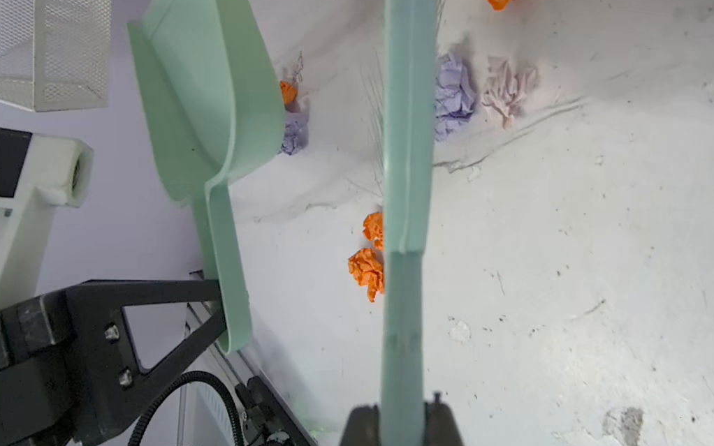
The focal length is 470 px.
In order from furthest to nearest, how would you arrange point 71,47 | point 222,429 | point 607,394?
point 222,429, point 71,47, point 607,394

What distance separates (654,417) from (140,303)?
0.801 feet

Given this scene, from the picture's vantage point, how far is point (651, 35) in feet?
0.62

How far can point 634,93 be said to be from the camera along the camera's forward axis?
199mm

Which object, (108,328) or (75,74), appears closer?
(108,328)

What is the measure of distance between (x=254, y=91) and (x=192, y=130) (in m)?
0.12

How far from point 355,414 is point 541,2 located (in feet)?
0.71

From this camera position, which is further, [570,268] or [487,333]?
[487,333]

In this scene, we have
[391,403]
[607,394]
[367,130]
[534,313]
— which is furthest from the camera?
[367,130]

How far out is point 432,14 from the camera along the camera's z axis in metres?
0.09

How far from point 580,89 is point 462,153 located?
0.08m

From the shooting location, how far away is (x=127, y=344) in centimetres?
24.5

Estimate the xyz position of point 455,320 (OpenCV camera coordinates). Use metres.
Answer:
(0.063, 0.056, 0.302)

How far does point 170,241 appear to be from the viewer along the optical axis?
669mm

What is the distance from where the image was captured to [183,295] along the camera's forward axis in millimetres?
255

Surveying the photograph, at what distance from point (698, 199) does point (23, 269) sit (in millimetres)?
304

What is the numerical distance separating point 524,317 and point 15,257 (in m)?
0.25

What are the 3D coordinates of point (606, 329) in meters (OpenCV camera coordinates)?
(0.120, 0.047, 0.224)

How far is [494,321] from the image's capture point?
27.7 cm

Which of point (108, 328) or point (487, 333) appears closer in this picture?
point (108, 328)

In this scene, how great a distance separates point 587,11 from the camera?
21.0 centimetres

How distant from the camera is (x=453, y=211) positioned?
29.3cm

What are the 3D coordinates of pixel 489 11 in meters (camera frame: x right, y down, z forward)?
(0.077, -0.115, 0.255)
